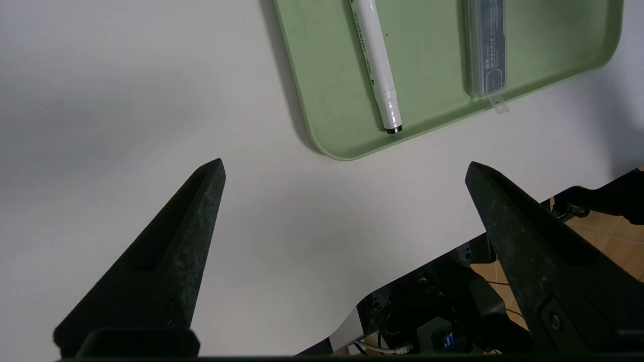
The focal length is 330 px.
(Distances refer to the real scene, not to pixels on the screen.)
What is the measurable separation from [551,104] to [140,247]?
421mm

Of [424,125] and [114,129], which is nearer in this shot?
[114,129]

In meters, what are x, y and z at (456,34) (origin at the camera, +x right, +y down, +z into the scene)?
(0.120, -0.132, 0.285)

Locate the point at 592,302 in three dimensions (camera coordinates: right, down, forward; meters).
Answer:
(0.056, 0.025, 0.066)

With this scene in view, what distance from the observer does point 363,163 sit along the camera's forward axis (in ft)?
0.931

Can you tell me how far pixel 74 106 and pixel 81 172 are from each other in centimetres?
4.1

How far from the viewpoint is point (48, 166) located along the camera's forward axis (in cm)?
19.9

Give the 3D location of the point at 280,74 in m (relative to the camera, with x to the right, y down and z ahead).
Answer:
(-0.030, -0.080, 0.239)

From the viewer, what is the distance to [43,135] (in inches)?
7.67

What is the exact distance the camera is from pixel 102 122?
0.205 meters

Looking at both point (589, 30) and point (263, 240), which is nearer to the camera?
point (263, 240)

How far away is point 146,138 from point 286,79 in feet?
0.347

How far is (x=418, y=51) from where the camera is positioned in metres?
0.275

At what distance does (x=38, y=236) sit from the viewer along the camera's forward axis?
206mm

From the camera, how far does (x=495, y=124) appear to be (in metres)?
0.332

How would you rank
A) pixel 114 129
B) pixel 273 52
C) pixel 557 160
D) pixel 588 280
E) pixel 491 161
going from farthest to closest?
pixel 557 160 > pixel 491 161 > pixel 273 52 > pixel 114 129 > pixel 588 280

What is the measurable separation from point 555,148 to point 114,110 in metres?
0.442

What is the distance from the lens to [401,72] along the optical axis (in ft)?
0.896

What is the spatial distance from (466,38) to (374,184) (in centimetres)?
15.4

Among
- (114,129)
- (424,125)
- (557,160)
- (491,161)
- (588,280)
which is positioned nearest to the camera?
(588,280)

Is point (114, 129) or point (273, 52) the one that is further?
point (273, 52)

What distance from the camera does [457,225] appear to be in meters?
0.345

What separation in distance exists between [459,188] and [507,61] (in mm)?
133
